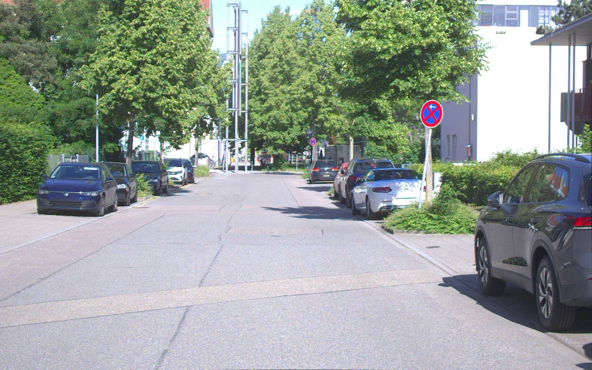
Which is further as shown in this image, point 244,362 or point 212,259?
point 212,259

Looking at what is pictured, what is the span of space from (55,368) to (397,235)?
15.5 meters

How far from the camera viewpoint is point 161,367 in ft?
26.4

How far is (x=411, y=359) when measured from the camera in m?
8.52

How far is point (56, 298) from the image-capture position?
39.3ft

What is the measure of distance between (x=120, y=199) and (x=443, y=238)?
12.0 m

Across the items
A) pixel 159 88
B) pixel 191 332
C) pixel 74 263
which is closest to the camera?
pixel 191 332

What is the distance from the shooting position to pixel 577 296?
9.12m

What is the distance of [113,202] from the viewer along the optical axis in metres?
29.3

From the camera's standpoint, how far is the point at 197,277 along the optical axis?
14.3 metres

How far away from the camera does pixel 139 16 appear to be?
4067cm

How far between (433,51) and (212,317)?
14811 mm

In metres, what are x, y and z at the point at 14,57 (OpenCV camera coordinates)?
(-13.96, -6.15, 52.70)

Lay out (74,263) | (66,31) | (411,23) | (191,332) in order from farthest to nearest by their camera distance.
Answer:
1. (66,31)
2. (411,23)
3. (74,263)
4. (191,332)

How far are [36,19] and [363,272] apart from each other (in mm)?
42997

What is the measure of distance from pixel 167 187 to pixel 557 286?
117 ft

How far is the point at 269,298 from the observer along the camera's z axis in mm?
11827

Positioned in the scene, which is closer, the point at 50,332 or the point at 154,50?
the point at 50,332

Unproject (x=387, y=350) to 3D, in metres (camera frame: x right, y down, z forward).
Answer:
(0.78, 1.40, 8.83)

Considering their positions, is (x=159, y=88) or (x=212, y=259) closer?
(x=212, y=259)

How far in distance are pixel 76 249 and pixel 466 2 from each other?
10.9m

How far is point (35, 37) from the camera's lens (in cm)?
5440

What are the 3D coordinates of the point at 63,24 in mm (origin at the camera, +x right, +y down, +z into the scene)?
(-12537, -8502, 57602)
